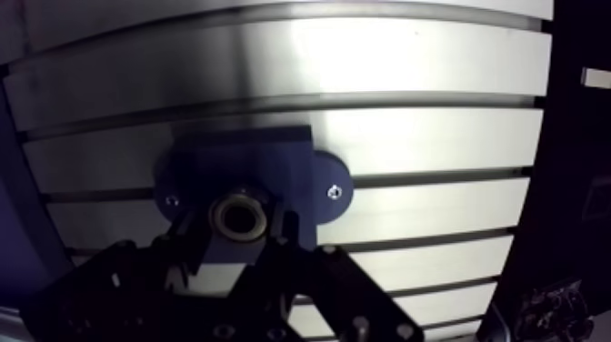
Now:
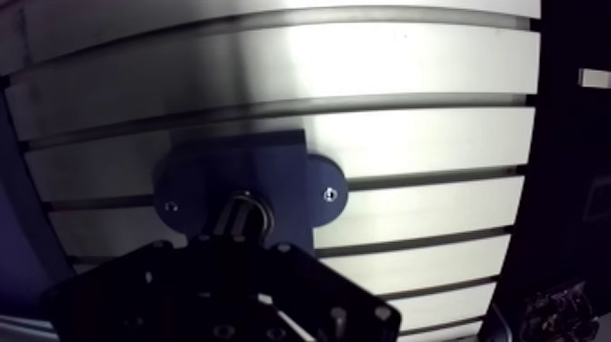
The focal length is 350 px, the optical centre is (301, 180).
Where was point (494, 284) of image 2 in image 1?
[494, 284]
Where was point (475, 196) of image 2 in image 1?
[479, 197]
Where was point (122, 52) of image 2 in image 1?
[124, 42]
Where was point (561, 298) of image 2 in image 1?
[557, 296]
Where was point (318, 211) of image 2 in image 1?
[322, 209]
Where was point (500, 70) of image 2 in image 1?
[510, 71]
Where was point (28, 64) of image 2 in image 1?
[27, 52]
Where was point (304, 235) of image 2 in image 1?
[308, 232]
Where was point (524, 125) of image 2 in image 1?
[531, 126]
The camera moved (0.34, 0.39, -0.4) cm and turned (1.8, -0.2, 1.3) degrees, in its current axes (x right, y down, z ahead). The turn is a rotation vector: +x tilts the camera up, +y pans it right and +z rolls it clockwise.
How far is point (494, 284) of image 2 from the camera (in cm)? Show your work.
Same point in image 1: (494, 284)
Lens distortion: too large to triangulate
Estimated depth ≈ 25.5 cm
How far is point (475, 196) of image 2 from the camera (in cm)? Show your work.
Same point in image 1: (479, 197)
Lens distortion: too large to triangulate
Estimated depth ≈ 21.7 cm
